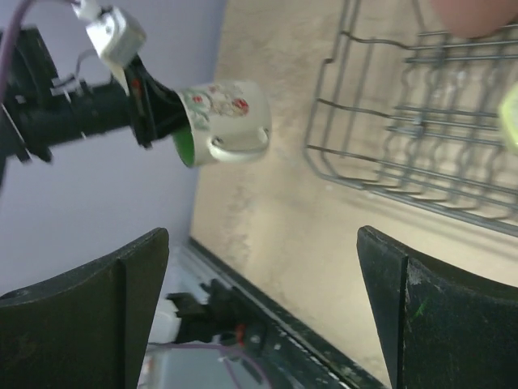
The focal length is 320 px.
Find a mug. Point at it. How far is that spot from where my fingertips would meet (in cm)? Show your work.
Where the fingertips would meet: pixel (261, 232), depth ≈ 15.0 cm
Mug: pixel (227, 113), depth ≈ 37.8 cm
Forward = object depth - fingertip depth = 37.8 - 15.0 = 22.8 cm
Right of the fingertips ≈ -4.2 cm
Down from the fingertips ≈ -11.8 cm
Straight-line distance = √(forward² + right² + down²) = √(22.8² + (-4.2)² + (-11.8)²) = 26.0 cm
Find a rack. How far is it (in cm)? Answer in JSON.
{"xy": [403, 130], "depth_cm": 39.4}
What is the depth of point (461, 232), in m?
0.35
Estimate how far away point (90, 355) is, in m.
0.08
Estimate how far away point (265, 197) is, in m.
0.60
